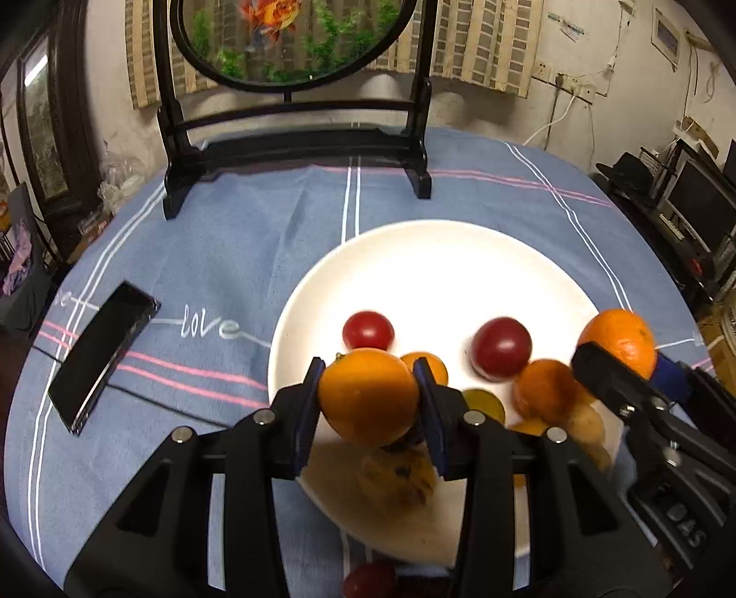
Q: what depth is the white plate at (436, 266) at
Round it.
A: 23 centimeters
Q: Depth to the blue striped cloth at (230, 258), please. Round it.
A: 24 centimeters
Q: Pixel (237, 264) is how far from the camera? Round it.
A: 24 centimeters
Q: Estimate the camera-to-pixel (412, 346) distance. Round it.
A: 19 centimeters
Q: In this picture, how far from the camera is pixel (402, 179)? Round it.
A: 37 centimeters
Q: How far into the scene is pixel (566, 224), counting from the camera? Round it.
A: 30 centimeters
